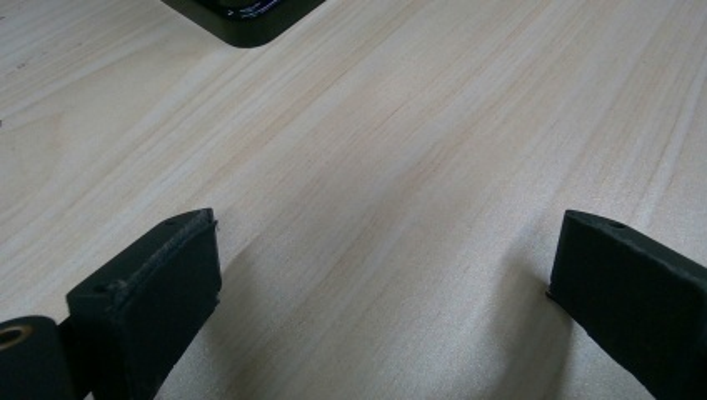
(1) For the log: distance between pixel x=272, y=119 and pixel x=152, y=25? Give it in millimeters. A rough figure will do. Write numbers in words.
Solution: Seventy-three millimetres.
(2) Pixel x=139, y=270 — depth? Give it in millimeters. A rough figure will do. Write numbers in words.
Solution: Sixty millimetres.
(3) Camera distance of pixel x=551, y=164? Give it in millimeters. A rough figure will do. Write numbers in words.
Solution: One hundred twenty-one millimetres.
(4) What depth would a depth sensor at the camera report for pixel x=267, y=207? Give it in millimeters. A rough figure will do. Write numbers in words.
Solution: One hundred fourteen millimetres.
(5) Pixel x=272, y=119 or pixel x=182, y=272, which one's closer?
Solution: Pixel x=182, y=272.
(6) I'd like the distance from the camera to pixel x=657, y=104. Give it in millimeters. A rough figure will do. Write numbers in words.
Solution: One hundred thirty-three millimetres.
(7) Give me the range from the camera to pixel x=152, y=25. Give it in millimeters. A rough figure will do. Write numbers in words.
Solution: One hundred fifty millimetres.
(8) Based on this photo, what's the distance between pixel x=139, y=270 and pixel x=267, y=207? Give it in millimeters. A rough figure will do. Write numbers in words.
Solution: Fifty-five millimetres.
